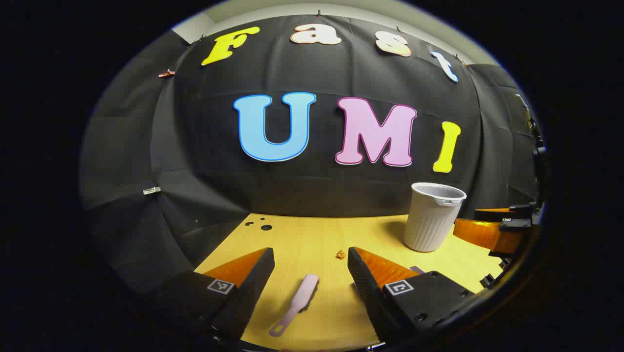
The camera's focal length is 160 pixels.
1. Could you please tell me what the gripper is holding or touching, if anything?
Nothing; it's open and empty
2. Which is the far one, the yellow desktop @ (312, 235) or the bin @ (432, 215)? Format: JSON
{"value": "yellow desktop"}
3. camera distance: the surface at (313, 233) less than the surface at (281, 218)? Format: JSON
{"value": true}
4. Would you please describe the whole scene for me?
A fisheye view shows an open gripper with black and orange fingers over a light wooden table. On the table are a pale lilac brush-like tool with a handle, a small orange-brown scrap and a ribbed whitish bin. Behind it, a black cloth backdrop carries colourful letters spelling "Fast UMI".
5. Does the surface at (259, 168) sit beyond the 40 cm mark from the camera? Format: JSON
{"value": true}
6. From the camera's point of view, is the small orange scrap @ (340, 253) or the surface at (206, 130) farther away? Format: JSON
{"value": "surface at (206, 130)"}
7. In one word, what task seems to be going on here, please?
Cleaning
